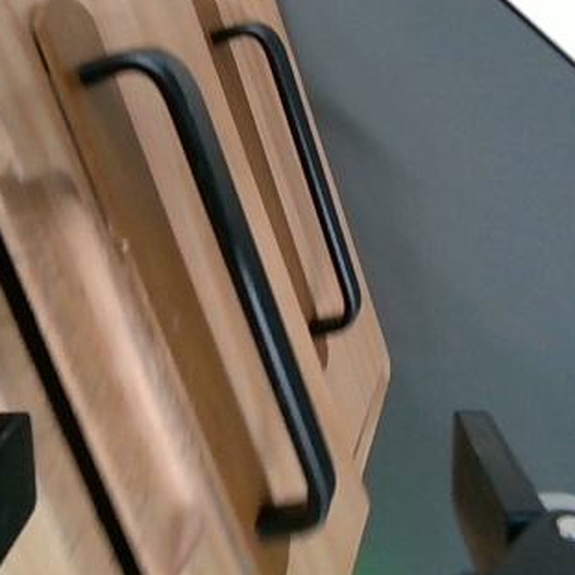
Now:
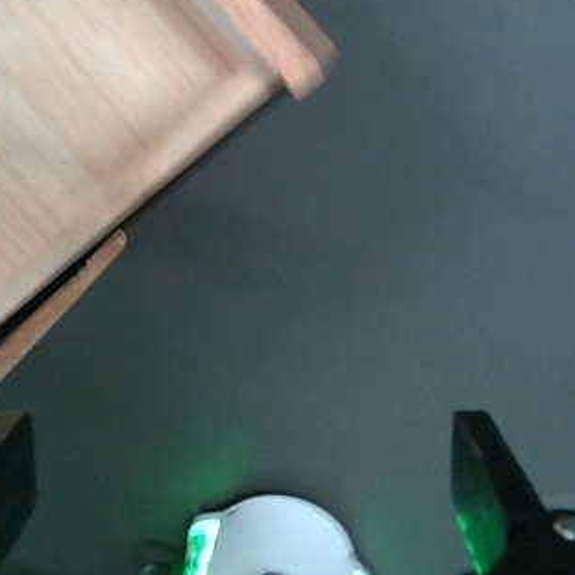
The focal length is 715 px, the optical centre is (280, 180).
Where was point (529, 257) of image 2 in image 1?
out of view
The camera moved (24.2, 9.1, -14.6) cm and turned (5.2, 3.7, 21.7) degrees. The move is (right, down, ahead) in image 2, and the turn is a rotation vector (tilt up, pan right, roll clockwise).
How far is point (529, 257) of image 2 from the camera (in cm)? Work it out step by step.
Match in image 1: out of view, so can't triangulate
Depth ≈ 60.1 cm
